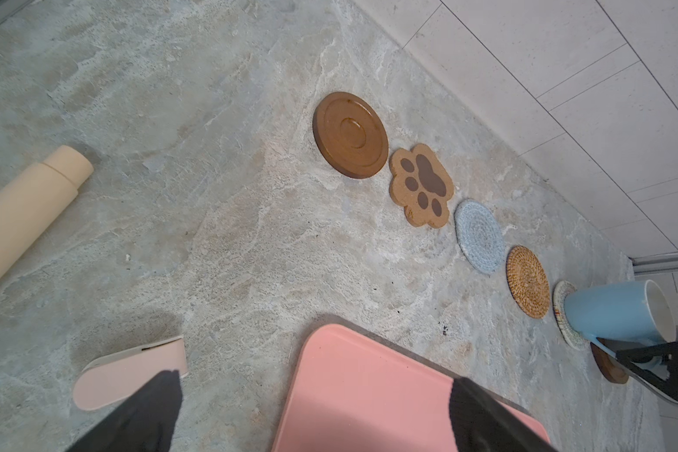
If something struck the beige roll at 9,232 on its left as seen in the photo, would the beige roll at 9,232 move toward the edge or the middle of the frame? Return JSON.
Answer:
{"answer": "the middle"}
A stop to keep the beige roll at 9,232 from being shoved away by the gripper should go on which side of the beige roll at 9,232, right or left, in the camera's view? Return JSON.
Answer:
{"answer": "left"}
